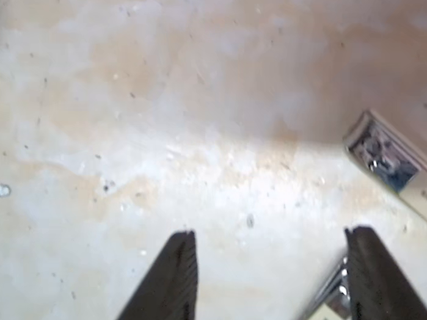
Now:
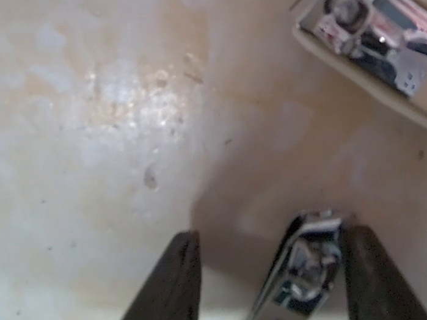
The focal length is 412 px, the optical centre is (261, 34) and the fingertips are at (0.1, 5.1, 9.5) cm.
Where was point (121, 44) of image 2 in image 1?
[249, 141]
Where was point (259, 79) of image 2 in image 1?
[320, 172]
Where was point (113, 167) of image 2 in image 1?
[230, 210]
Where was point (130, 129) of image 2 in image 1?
[244, 189]
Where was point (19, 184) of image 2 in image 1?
[173, 212]
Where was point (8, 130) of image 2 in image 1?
[176, 180]
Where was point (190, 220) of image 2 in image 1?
[269, 249]
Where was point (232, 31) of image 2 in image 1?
[310, 143]
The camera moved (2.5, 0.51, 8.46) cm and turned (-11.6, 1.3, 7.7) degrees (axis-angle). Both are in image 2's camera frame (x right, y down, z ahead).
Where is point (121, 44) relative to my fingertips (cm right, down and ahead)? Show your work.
In image 1: (249, 141)
Lens distortion: small
Without the rotation = (249, 141) rotated by (11.6, -1.3, -7.7) degrees = (249, 57)
Parallax in x = 249 - 121 = 128 px
Pixels from centre = 249 - 261 = -12 px
Depth = (focal length · move right - pixels from centre · move ahead) / parallax = (412 · 2.5 - (-12) · 8.46) / 128 = (1030 - (-101.52)) / 128 = 1131.52 / 128 = 8.8 cm
Right of the camera = (x - centre x) · depth / focal length = (121 - 261) · 8.8 / 412 = -3.0 cm
Down from the camera = (y - centre y) · depth / focal length = (44 - 34) · 8.8 / 412 = 0.2 cm
From the fingertips = (right, down, depth) - fingertips = (-3.0, 0.2, 8.8) - (0.1, 5.1, 9.5) = (-3.1, -4.9, -0.7) cm
Would the fingertips close on that exact spot? no
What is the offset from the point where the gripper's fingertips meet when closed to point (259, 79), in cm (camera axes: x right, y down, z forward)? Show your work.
In image 1: (320, 172)
Lens distortion: small
Without the rotation = (320, 172) rotated by (11.6, -1.3, -7.7) degrees = (320, 76)
Parallax in x = 320 - 259 = 61 px
Pixels from centre = 320 - 261 = 59 px
Depth = (focal length · move right - pixels from centre · move ahead) / parallax = (412 · 2.5 - 59 · 8.46) / 61 = (1030 - 499.14) / 61 = 530.86 / 61 = 8.7 cm
Right of the camera = (x - centre x) · depth / focal length = (259 - 261) · 8.7 / 412 = 0.0 cm
Down from the camera = (y - centre y) · depth / focal length = (79 - 34) · 8.7 / 412 = 1.0 cm
From the fingertips = (right, down, depth) - fingertips = (0.0, 1.0, 8.7) - (0.1, 5.1, 9.5) = (-0.1, -4.1, -0.8) cm
Would the fingertips close on that exact spot? no
